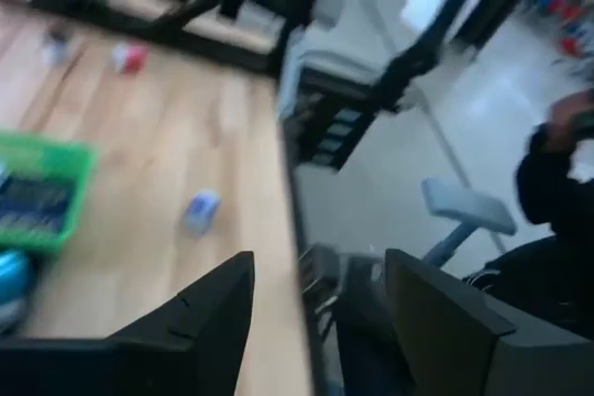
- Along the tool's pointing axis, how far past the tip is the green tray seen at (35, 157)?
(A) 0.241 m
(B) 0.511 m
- A
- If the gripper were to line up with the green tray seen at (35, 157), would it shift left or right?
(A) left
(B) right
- A
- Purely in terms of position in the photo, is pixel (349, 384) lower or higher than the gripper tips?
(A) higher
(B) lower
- B
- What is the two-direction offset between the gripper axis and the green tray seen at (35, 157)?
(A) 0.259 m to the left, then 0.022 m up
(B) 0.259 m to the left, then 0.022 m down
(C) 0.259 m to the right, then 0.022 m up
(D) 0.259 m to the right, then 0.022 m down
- B
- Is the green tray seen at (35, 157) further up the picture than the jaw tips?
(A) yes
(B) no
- A
